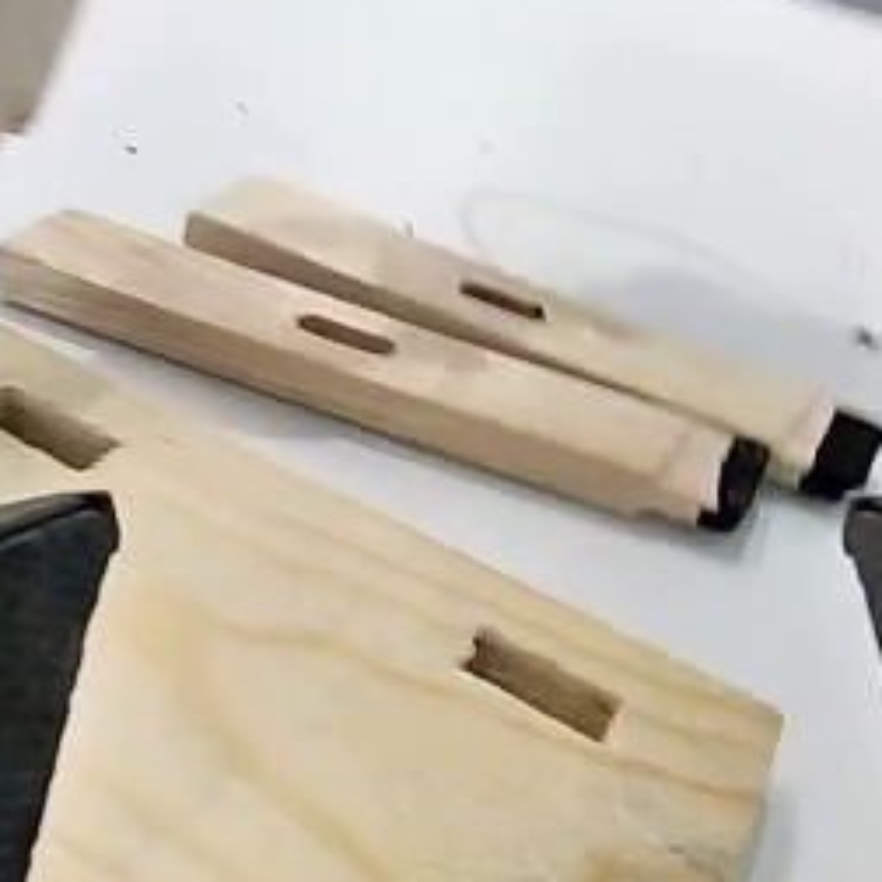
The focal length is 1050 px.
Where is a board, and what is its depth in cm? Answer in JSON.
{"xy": [278, 229], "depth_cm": 36.0}
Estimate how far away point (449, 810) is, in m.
0.21
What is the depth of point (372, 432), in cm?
32.2
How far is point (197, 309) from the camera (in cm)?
31.9
